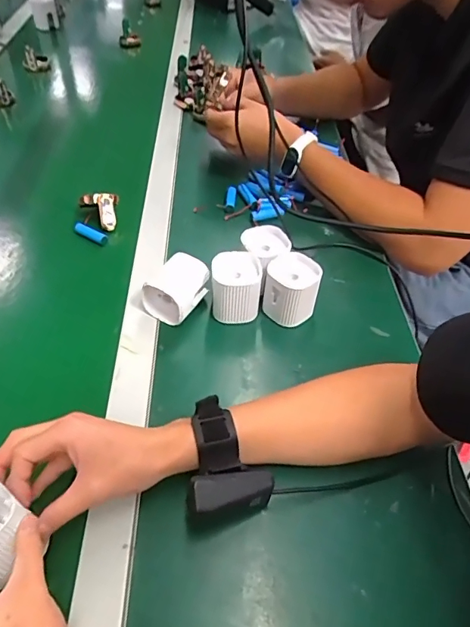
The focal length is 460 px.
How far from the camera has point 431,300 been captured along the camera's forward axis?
0.743m

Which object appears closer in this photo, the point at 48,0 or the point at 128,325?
the point at 128,325

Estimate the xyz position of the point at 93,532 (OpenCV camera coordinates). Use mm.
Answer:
(-115, 178, 365)

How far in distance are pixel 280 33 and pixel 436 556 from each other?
1.537m

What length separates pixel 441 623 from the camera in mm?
336

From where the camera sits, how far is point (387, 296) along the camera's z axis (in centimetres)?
59.9

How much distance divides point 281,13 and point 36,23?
2.379 ft

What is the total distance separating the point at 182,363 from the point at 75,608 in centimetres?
25.1

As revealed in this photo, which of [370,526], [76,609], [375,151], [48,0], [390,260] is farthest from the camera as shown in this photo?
[48,0]

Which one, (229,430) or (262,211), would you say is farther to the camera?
(262,211)

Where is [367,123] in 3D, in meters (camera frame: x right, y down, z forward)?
(0.327, -0.468, 1.175)

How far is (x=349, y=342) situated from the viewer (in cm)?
53.8

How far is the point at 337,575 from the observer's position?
359 millimetres

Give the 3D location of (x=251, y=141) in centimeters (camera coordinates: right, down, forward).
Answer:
(2.5, -26.4, 72.8)

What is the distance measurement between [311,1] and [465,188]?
2.043m

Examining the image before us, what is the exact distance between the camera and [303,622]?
0.340m

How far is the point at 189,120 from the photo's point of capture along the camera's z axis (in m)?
0.945

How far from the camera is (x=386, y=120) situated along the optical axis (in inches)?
44.85

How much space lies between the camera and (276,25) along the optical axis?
1.503 meters

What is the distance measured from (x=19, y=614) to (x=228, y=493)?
0.160 m

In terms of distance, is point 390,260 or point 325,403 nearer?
point 325,403

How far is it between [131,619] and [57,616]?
2.52 inches

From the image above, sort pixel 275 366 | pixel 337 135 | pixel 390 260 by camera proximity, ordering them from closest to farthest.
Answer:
pixel 275 366 < pixel 390 260 < pixel 337 135
